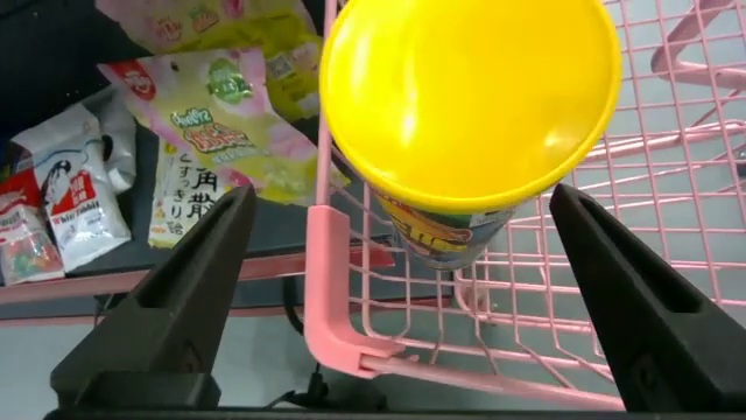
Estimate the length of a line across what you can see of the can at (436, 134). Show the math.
Actual size: about 5.8 cm
Opposite edges: (332, 134), (602, 134)
Size in the image = 602 - 332 = 270 px
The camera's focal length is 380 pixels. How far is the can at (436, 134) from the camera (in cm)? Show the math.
Distance from the camera = focal length * actual size / size in the image = 380 * 5.8 / 270 = 8.2 cm
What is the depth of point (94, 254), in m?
0.55
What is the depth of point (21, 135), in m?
0.56
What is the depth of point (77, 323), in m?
1.17
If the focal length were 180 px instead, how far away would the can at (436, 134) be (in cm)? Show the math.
Distance from the camera = focal length * actual size / size in the image = 180 * 5.8 / 270 = 3.9 cm
